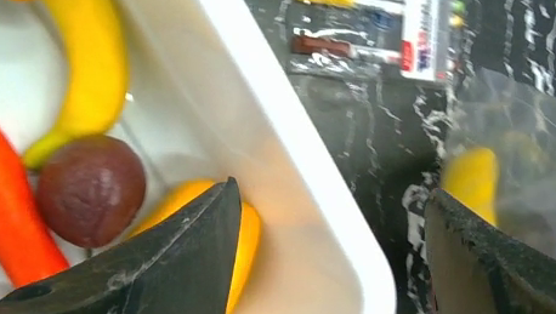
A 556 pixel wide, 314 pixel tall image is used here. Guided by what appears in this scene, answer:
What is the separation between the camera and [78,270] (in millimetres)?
93

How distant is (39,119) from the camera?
0.317m

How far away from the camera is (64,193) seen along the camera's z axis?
28.1 centimetres

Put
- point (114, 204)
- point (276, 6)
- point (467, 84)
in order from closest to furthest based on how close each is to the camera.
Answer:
point (114, 204) < point (276, 6) < point (467, 84)

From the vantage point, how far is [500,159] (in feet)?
1.013

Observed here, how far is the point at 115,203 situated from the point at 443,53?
260mm

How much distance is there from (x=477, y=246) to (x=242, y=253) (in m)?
0.218

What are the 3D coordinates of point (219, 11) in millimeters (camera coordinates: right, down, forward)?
(-22, -57, 206)

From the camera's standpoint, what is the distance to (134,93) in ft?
1.068

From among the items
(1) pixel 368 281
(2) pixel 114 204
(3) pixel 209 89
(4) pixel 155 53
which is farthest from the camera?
(4) pixel 155 53

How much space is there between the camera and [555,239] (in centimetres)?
25.9

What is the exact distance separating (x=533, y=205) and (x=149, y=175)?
22.7 centimetres

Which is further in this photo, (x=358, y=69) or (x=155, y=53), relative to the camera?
(x=358, y=69)

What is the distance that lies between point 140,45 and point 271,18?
97mm

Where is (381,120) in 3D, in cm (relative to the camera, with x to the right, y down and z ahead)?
(8.0, -2.8, 39.6)

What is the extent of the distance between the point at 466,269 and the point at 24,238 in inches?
9.93

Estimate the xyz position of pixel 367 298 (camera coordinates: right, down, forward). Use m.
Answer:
(0.041, 0.064, 0.235)

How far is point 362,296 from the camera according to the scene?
0.772 ft

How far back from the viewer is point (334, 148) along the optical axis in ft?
1.262

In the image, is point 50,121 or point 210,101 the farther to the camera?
point 50,121

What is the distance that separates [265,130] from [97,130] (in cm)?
12.2

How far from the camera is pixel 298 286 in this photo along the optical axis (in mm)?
287

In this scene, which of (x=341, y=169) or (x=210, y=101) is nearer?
(x=210, y=101)
